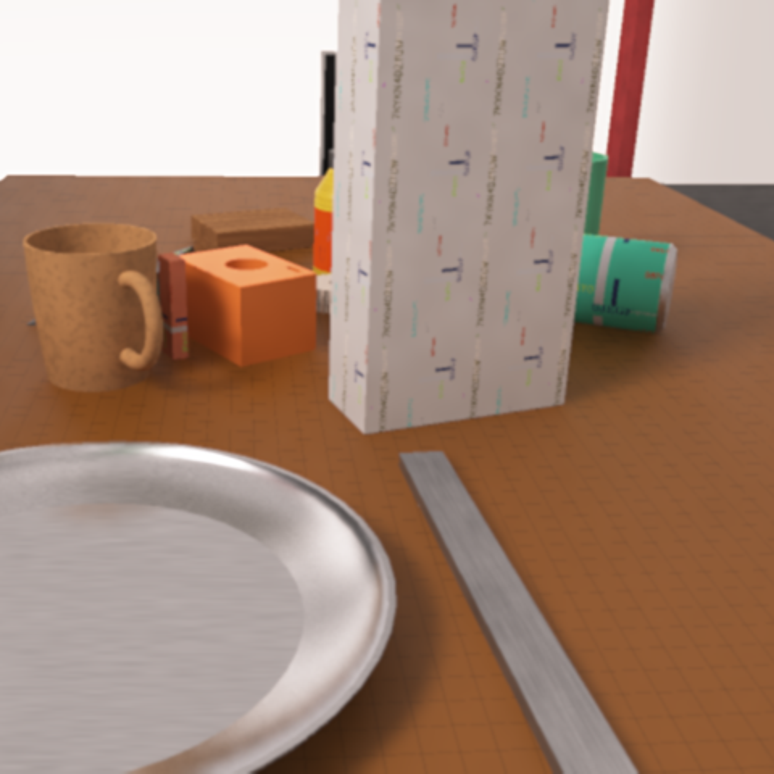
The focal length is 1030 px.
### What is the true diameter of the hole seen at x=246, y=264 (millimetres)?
About 30 millimetres

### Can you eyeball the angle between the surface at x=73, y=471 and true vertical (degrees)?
About 66°

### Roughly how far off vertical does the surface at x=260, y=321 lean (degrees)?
About 0°

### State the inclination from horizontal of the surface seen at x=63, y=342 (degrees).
About 84°

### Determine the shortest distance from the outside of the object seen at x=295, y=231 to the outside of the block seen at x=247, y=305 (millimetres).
About 172 millimetres

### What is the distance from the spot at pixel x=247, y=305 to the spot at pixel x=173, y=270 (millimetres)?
About 53 millimetres

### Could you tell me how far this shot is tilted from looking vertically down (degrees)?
About 68°

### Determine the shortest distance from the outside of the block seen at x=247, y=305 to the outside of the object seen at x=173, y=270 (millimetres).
About 20 millimetres

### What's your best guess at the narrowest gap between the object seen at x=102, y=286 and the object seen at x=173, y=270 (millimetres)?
About 11 millimetres

